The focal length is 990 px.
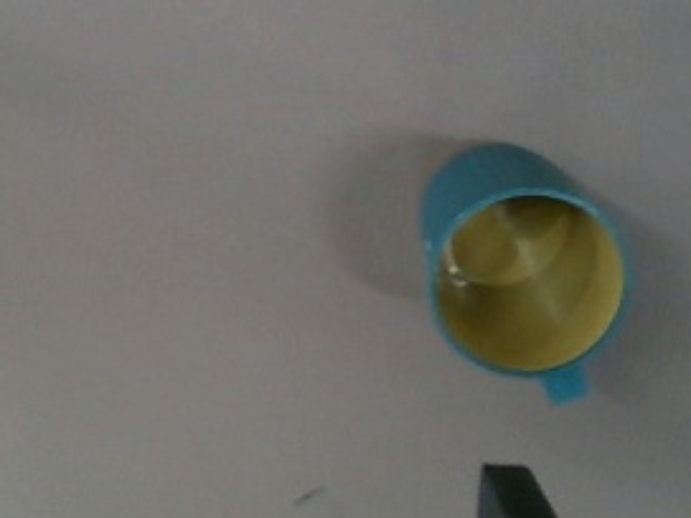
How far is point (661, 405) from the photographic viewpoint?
21.25 inches

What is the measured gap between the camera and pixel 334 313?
0.53 metres

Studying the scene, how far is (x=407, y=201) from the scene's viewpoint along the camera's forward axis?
0.51m

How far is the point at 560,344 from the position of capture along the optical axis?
0.47 meters

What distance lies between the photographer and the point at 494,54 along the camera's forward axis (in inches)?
19.01

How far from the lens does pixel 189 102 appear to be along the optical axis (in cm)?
49.2

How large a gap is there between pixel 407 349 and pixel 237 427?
0.339ft

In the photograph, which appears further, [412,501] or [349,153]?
[412,501]

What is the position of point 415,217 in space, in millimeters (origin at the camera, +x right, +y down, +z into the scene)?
(35, -22, 509)

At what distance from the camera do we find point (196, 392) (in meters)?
0.54

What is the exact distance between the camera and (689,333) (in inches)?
20.76

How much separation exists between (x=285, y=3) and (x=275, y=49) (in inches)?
0.91

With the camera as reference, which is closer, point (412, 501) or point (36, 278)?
point (36, 278)

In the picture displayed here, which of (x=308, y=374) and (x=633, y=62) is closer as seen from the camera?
(x=633, y=62)

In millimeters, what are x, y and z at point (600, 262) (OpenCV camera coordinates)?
(116, 1, 469)

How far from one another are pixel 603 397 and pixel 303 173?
196 mm

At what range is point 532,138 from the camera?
496 millimetres

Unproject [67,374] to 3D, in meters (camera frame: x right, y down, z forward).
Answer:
(-0.154, 0.064, 0.541)

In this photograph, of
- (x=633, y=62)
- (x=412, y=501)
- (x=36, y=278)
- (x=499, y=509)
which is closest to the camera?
(x=499, y=509)

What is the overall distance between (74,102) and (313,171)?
128 mm

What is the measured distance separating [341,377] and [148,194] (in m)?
0.14

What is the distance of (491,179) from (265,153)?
0.12 meters

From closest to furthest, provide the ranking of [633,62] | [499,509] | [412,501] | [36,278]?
[499,509], [633,62], [36,278], [412,501]
